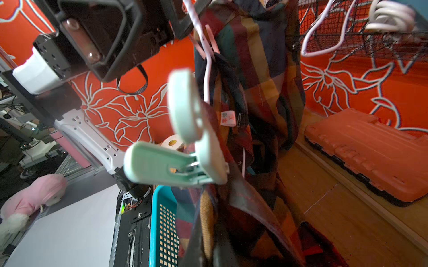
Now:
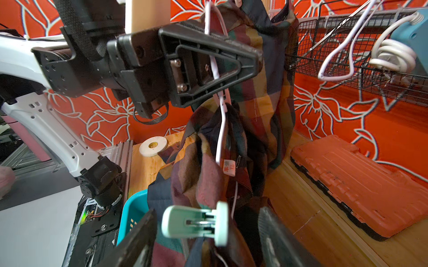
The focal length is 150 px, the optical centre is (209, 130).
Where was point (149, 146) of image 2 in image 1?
[169, 144]
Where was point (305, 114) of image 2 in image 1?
[318, 92]
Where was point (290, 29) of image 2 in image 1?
[287, 10]
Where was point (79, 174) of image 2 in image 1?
[114, 172]
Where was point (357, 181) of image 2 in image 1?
[374, 151]
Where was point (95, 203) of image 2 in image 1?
[130, 197]
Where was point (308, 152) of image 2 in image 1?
[322, 129]
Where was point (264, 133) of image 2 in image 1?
[271, 115]
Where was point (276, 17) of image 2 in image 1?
[271, 1]
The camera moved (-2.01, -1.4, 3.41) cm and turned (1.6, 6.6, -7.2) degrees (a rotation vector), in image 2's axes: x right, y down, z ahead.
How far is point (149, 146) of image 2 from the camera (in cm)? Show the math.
Same point in image 1: (169, 144)
Lens distortion: small
Corrected for the turn = (169, 144) rotated by (-1.6, -6.6, 7.2) degrees = (148, 142)
Disparity in y = 142 - 146 = -4 px, too small to triangulate
Depth ≈ 68.3 cm
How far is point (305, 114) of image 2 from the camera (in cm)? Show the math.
Same point in image 1: (318, 92)
Lens distortion: small
Corrected for the turn = (318, 92) rotated by (-1.6, -6.6, 7.2) degrees = (296, 111)
Disparity in x = 296 - 305 = -9 px, too small to triangulate
Depth ≈ 65.0 cm
